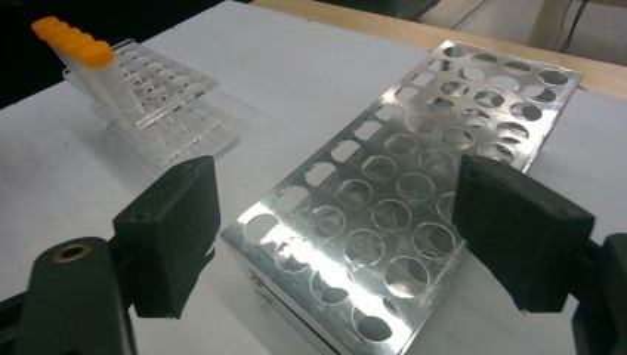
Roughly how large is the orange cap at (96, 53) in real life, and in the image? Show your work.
Actual size: about 2.1 cm
Edge pixels: (82, 61), (110, 47)
Size in the image = sqrt((110 - 82)^2 + (61 - 47)^2) = 31 px
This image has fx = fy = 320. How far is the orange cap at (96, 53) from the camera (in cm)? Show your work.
Depth = focal length * actual size / size in the image = 320 * 2.1 / 31 = 21.7 cm
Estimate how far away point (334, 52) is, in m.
0.42
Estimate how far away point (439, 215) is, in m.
0.16
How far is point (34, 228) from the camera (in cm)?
28.4
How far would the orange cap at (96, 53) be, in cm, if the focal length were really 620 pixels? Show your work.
Depth = focal length * actual size / size in the image = 620 * 2.1 / 31 = 42.0 cm
